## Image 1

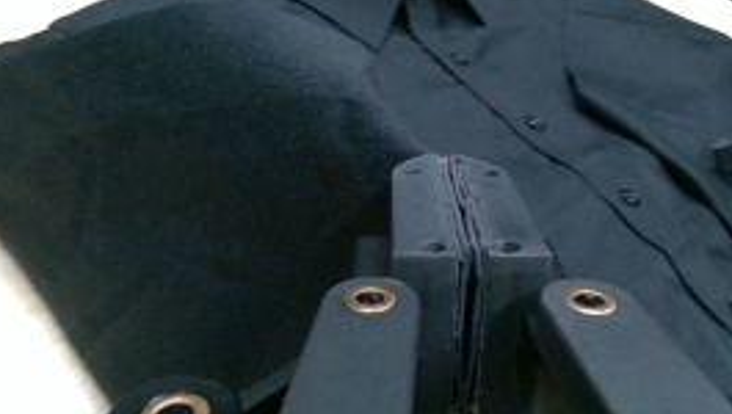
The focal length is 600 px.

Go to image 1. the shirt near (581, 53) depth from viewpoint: 415 millimeters.
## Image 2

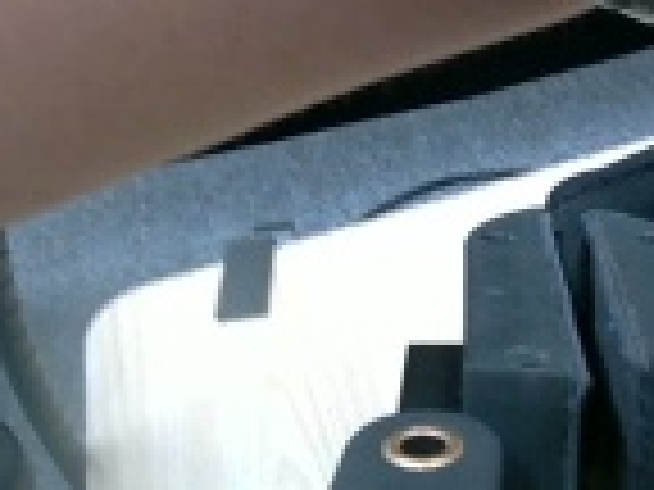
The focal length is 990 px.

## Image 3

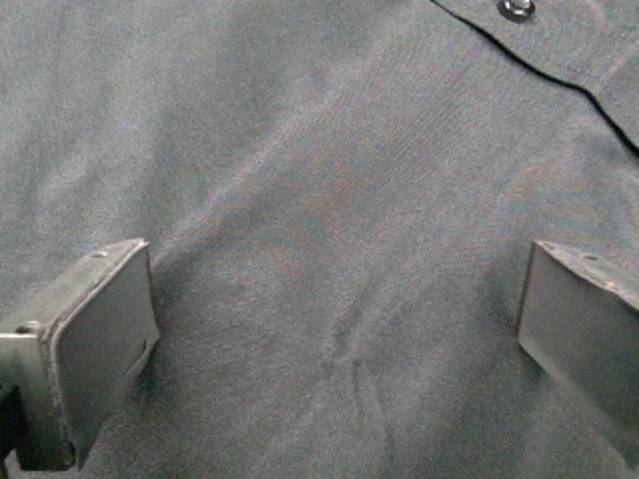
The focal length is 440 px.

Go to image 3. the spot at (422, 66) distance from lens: 126 millimeters.
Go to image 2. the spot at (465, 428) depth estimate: 73 millimeters.
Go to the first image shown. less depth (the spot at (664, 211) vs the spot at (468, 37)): The spot at (664, 211).
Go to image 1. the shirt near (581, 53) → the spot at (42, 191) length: 351 millimeters.
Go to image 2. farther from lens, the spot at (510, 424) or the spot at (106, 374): The spot at (106, 374).
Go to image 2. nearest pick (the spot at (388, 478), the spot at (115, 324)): The spot at (388, 478).
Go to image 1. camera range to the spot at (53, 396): 199 millimeters.
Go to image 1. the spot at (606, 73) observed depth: 406 millimeters.
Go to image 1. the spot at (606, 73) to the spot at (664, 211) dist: 130 millimeters.
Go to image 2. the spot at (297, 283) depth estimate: 414 millimeters.
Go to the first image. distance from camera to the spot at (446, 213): 94 millimeters.
